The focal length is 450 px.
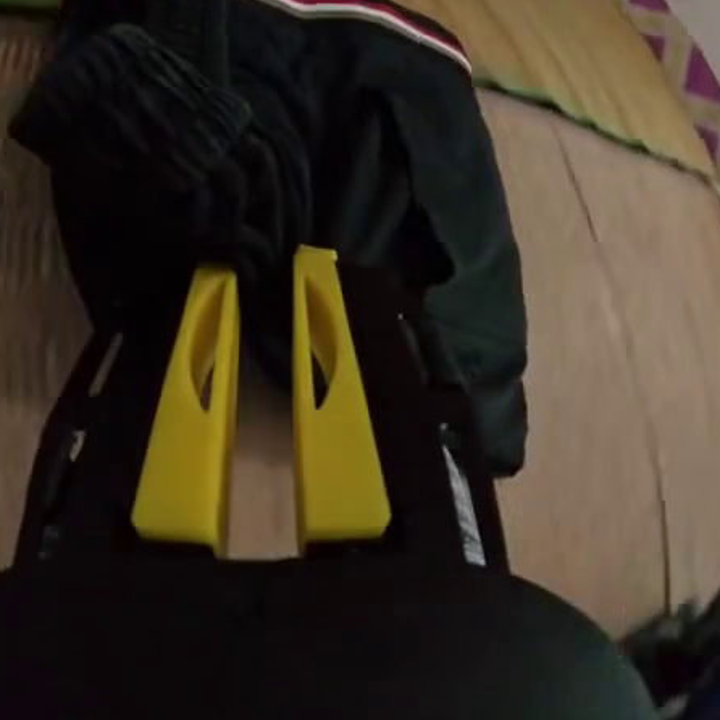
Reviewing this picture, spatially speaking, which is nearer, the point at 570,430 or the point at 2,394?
the point at 2,394

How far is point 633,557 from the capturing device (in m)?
0.476

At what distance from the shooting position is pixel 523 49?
57.7cm

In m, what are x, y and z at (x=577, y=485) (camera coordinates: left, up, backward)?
(-0.208, -0.125, -0.420)

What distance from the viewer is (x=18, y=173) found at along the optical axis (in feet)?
0.608

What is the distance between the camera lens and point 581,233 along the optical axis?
51.9 centimetres

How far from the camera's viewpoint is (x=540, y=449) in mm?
393

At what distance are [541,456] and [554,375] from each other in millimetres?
79

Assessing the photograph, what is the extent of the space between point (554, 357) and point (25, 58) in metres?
0.496

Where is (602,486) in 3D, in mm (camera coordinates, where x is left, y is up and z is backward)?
(-254, -139, -450)

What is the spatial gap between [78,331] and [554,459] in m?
0.391

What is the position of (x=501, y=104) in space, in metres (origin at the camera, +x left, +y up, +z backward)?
(-0.183, 0.293, -0.483)

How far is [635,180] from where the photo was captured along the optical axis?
0.704 m

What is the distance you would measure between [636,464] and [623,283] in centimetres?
23.0

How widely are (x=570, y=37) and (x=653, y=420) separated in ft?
2.454

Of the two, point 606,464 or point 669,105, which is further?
point 669,105

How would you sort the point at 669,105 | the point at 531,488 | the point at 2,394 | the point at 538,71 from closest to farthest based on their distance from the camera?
the point at 2,394 → the point at 531,488 → the point at 538,71 → the point at 669,105

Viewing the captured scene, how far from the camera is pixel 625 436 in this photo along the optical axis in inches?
19.44

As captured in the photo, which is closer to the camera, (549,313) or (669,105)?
(549,313)

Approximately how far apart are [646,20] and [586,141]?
1.489 m

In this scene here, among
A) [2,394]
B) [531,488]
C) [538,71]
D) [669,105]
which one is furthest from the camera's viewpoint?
[669,105]

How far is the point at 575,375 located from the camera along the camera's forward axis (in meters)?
0.448

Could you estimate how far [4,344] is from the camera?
0.177 metres
